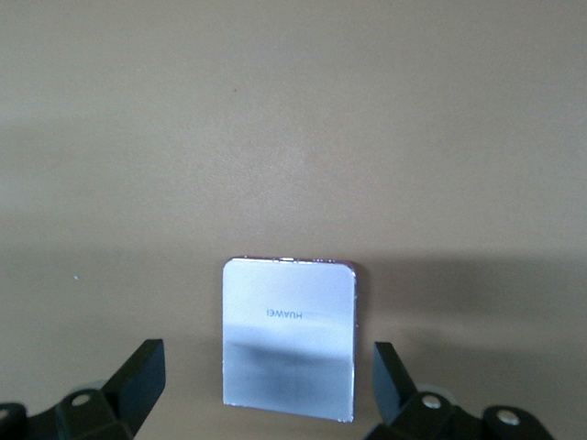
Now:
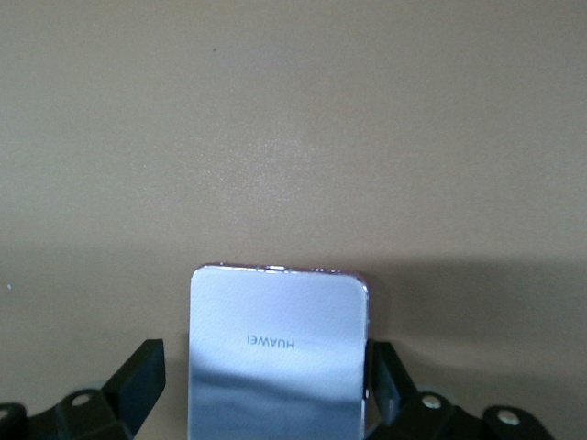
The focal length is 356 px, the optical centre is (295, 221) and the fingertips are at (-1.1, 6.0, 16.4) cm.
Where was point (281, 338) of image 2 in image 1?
[292, 310]
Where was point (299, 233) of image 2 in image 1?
[304, 232]
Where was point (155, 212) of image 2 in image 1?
[191, 217]
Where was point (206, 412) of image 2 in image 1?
[236, 376]
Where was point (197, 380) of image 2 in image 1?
[229, 349]
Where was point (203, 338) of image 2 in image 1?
[233, 313]
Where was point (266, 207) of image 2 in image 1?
[278, 213]
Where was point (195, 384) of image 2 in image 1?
[228, 353]
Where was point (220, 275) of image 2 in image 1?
[245, 265]
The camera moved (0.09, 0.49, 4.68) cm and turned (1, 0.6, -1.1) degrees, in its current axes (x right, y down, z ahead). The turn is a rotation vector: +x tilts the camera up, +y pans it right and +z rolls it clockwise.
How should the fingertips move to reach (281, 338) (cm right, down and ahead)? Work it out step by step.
Match in image 1: (292, 310)
Lens distortion: small
With the camera's turn undone = (292, 310) rotated by (-1, -0.6, 1.1) degrees = (286, 317)
Shift in y = 317 - 338 = -21 px
Pixels from centre = 317 - 221 = 96 px
Depth = (focal length * move down - pixels from centre * move ahead) / shift = (356 * 0.49 - 96 * 4.68) / (-21) = (174.44 - 449.28) / (-21) = -274.84 / (-21) = 13.1 cm
Right of the camera = (x - centre x) * depth / focal length = (281 - 295) * 13.1 / 356 = -0.5 cm
Down from the camera = (y - centre y) * depth / focal length = (338 - 221) * 13.1 / 356 = 4.3 cm
Offset = (right, down, depth) - fingertips = (-0.5, 4.3, 13.1) - (-1.1, 6.0, 16.4) = (0.6, -1.7, -3.3) cm
Would closing now pinch that exact spot? no
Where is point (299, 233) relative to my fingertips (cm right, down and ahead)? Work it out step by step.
Match in image 1: (304, 232)
Lens distortion: small
With the camera's turn undone = (304, 232) rotated by (-1, -0.6, 1.1) degrees = (300, 238)
Shift in y = 238 - 233 = 5 px, too small to triangulate
Estimated depth ≈ 15.6 cm
Right of the camera = (x - centre x) * depth / focal length = (299 - 295) * 15.6 / 356 = 0.2 cm
Down from the camera = (y - centre y) * depth / focal length = (233 - 221) * 15.6 / 356 = 0.5 cm
Offset = (right, down, depth) - fingertips = (0.2, 0.5, 15.6) - (-1.1, 6.0, 16.4) = (1.3, -5.5, -0.8) cm
Would closing now pinch that exact spot? no
